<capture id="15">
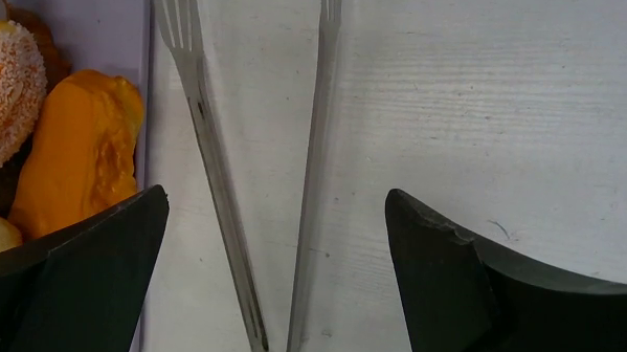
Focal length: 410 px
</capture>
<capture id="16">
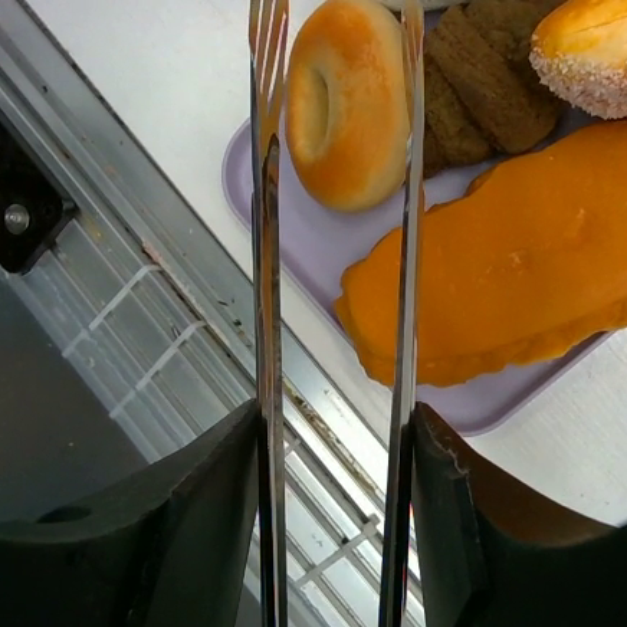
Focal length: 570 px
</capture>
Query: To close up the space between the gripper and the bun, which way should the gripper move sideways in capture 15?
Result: left
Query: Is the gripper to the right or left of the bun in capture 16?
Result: left
